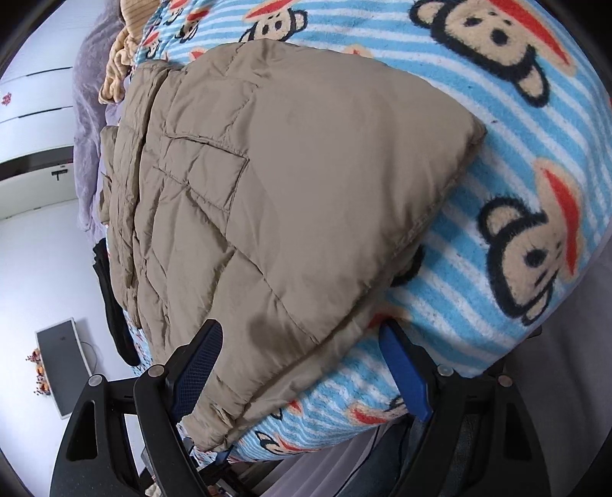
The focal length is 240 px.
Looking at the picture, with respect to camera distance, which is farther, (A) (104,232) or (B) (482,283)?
(A) (104,232)

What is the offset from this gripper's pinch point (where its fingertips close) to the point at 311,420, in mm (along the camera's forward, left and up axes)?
(20, -8, -84)

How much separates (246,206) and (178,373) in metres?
0.089

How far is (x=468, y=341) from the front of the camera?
90 mm

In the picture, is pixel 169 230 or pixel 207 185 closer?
pixel 207 185

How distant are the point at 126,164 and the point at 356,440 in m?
0.905

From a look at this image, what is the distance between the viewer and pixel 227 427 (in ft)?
0.649

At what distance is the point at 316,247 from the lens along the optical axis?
0.092 metres

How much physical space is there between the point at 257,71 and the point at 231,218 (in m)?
0.097

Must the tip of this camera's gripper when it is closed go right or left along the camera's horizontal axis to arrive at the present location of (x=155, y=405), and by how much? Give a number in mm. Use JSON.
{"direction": "left", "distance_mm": 46}

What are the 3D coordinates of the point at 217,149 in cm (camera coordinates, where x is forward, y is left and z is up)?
(13.4, 5.3, 7.3)

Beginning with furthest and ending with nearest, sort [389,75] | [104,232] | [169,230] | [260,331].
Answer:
[104,232] > [169,230] > [260,331] > [389,75]

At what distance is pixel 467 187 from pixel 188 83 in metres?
0.231

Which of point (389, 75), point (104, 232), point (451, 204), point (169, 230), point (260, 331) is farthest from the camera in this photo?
point (104, 232)

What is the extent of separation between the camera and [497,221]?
2.85 inches

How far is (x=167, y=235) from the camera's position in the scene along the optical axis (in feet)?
0.612

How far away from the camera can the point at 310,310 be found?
0.337 feet

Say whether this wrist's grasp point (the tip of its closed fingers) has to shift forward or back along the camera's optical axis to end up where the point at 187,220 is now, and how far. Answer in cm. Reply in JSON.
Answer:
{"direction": "forward", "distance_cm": 2.9}

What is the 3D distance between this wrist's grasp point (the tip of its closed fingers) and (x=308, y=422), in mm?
90

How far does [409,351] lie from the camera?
0.271ft

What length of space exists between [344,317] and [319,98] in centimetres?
9.1

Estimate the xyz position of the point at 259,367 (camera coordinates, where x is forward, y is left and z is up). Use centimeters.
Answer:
(12.9, 2.4, -6.3)

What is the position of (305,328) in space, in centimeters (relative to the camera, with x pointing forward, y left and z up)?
(10.9, -0.3, -3.2)

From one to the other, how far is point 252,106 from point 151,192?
0.160 m

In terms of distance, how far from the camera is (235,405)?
0.545 feet

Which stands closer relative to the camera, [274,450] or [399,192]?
[399,192]

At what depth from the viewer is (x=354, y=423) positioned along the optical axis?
0.459 ft
